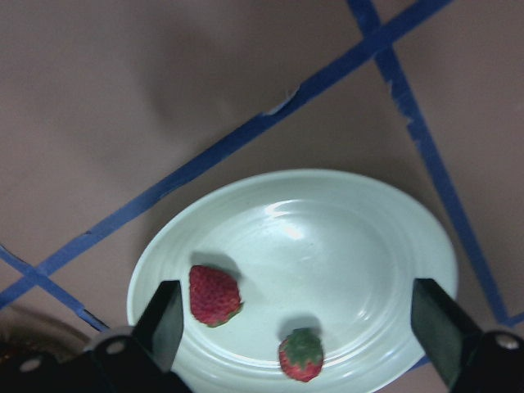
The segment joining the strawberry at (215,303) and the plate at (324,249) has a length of 2.9 inches.
